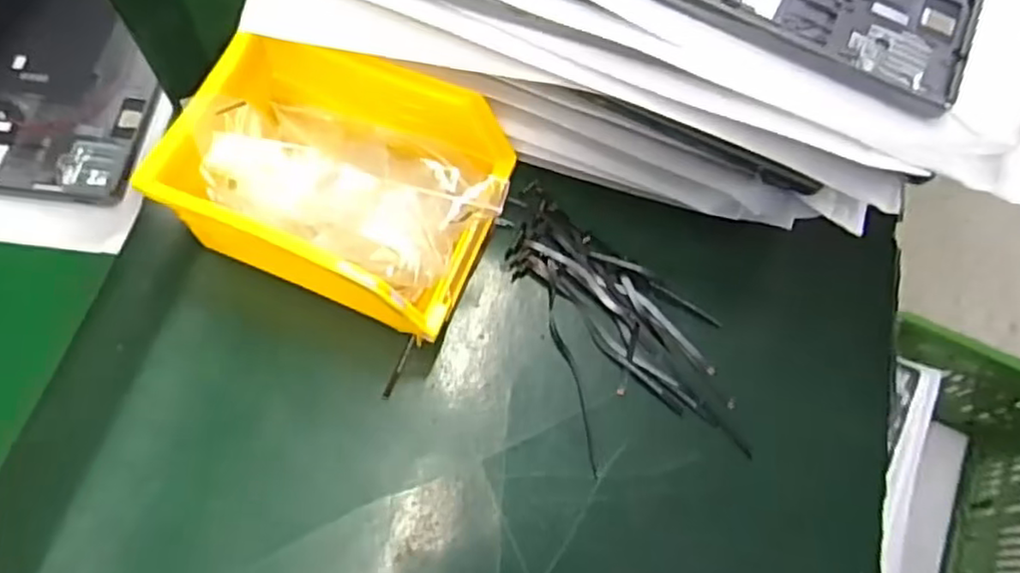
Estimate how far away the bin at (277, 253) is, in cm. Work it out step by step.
Edge pixels: (173, 120), (479, 256)
Physical size ≈ 16.1 cm
Size in the image = √((479 − 173)² + (256 − 120)²) = 335 px
Focal length ≈ 690 px
Distance = focal length × physical size ÷ size in the image = 690 × 16.1 ÷ 335 = 33.2 cm
